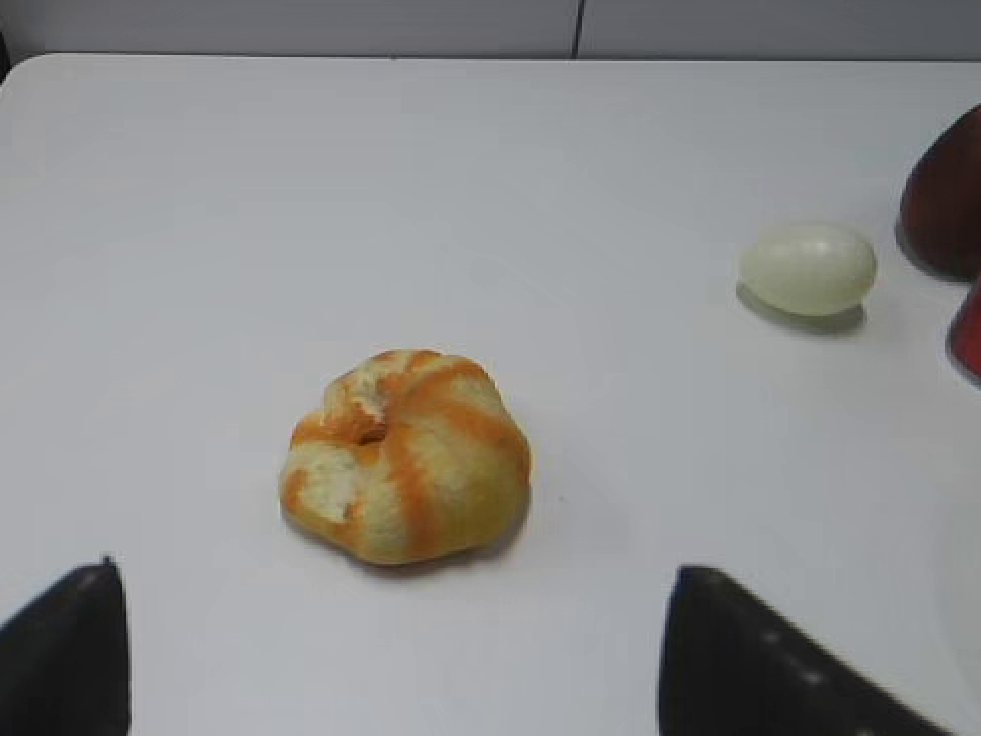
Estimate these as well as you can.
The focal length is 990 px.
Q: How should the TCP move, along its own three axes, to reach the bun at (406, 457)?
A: right: 0.9 centimetres / down: 9.8 centimetres / forward: 26.3 centimetres
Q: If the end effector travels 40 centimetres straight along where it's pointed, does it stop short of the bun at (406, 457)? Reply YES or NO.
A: NO
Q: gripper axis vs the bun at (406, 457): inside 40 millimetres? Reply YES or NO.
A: NO
